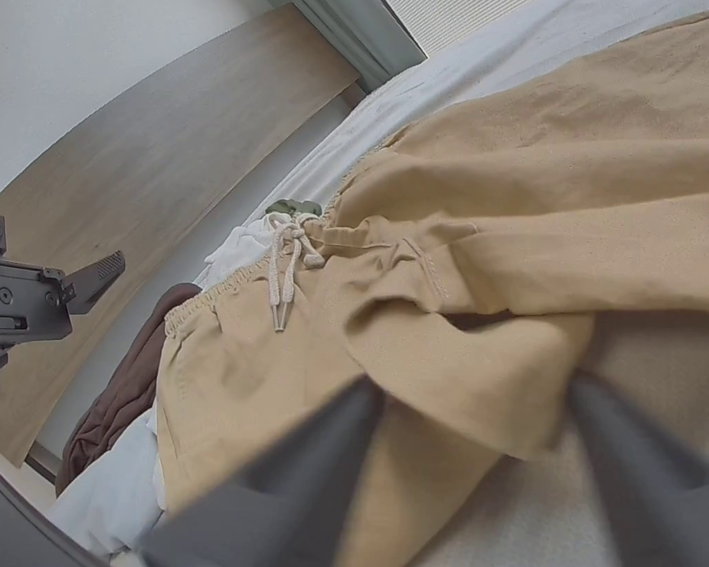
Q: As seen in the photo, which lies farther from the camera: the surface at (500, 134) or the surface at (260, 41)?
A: When the surface at (500, 134) and the surface at (260, 41) are compared by camera distance, the farther is the surface at (260, 41).
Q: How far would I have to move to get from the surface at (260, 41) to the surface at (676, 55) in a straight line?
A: The real-world distance between the surface at (260, 41) and the surface at (676, 55) is approximately 124.8 cm.
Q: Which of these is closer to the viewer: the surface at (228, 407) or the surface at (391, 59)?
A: Out of the surface at (228, 407) and the surface at (391, 59), closest to the camera is the surface at (228, 407).
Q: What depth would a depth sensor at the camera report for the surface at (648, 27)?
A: In camera coordinates, the surface at (648, 27) has a depth of 16.8 cm.
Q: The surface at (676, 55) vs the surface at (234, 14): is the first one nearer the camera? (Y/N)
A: Y.
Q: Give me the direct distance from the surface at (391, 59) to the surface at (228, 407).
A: The surface at (228, 407) lies at a distance from the surface at (391, 59) of about 117.5 cm.
